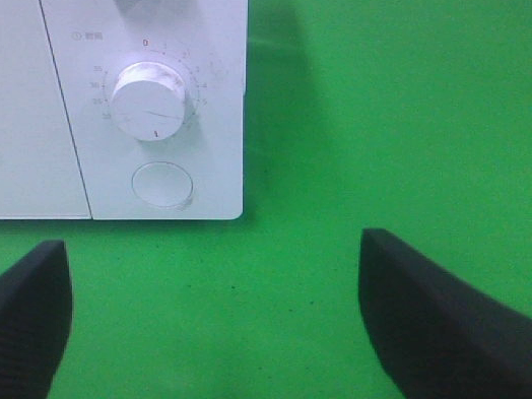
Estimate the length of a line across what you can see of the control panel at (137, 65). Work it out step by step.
Actual span ~ 9.3 cm
Endpoints: (56, 65), (245, 65)
Apparent span = 245 - 56 = 189 px
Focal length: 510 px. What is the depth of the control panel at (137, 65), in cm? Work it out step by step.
Distance = focal length * actual span / apparent span = 510 * 9.3 / 189 = 25.1 cm
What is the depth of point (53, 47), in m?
0.24
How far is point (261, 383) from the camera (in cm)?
24.7
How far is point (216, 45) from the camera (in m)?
0.24
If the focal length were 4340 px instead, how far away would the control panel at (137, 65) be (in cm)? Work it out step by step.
Distance = focal length * actual span / apparent span = 4340 * 9.3 / 189 = 213.6 cm
